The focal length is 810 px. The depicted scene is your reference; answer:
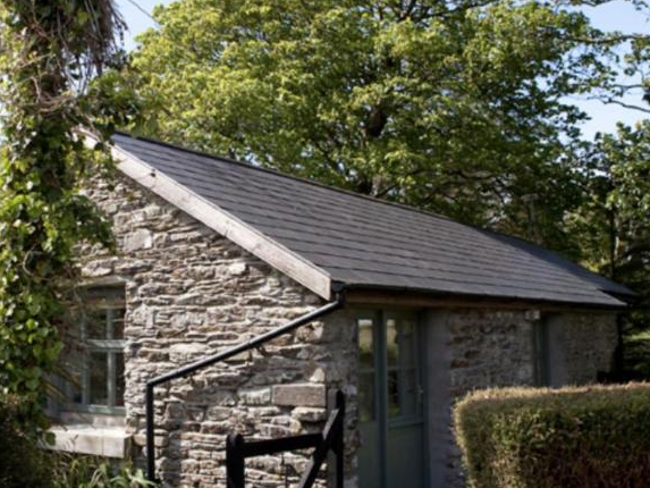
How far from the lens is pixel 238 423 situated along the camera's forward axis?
24.8 ft

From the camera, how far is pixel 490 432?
503cm

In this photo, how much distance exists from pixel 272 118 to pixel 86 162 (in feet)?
43.6

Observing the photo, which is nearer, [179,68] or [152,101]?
[152,101]

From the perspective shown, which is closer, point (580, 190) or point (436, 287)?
point (436, 287)

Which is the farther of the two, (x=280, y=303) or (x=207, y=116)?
(x=207, y=116)

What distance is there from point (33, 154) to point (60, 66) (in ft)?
2.60

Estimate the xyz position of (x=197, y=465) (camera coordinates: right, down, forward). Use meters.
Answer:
(-1.22, 2.12, 7.77)

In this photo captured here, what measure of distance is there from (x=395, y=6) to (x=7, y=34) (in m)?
16.2

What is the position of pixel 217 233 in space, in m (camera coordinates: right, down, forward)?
(-1.05, -0.10, 7.82)

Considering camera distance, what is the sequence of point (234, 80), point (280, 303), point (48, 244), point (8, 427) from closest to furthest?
point (8, 427)
point (48, 244)
point (280, 303)
point (234, 80)

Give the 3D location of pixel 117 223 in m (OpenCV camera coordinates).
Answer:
(-2.25, -0.23, 8.61)

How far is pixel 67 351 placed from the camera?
7621 millimetres

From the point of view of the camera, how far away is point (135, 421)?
324 inches

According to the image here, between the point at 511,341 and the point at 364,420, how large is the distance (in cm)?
335

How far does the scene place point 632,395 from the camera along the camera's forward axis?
5.17 meters

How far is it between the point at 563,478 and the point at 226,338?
12.0ft

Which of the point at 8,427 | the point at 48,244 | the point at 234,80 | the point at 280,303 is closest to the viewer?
the point at 8,427

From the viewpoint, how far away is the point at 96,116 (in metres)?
6.62

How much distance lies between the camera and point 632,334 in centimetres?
2510

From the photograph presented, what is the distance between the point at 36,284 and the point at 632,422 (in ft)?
14.1

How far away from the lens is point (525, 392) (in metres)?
5.49

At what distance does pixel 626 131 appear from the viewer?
16.1 meters
